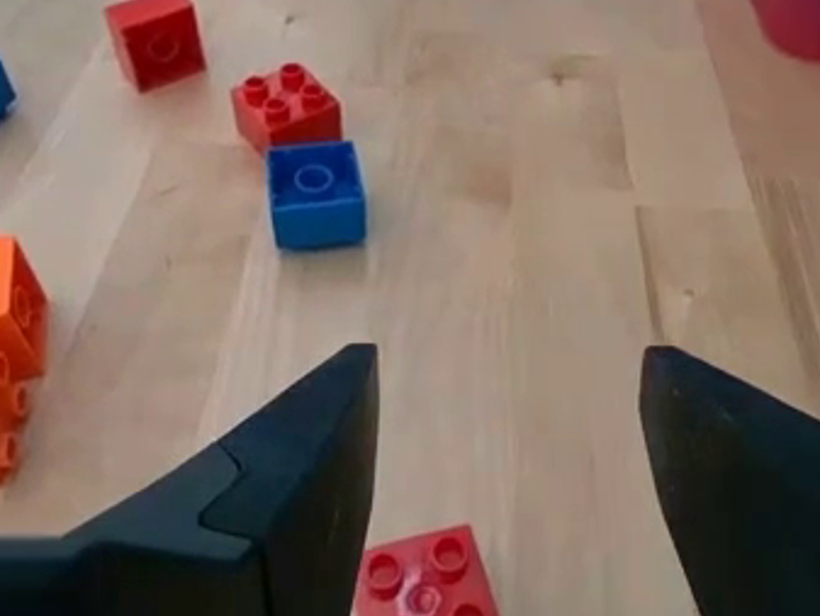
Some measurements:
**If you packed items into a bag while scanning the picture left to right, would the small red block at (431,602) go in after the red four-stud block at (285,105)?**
Yes.

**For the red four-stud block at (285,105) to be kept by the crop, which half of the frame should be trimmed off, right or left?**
Right.

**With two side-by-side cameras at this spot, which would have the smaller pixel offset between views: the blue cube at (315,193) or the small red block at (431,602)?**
The blue cube.

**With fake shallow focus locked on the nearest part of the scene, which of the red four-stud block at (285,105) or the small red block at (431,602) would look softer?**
The red four-stud block.

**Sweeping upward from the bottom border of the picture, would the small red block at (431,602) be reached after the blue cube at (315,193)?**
No.

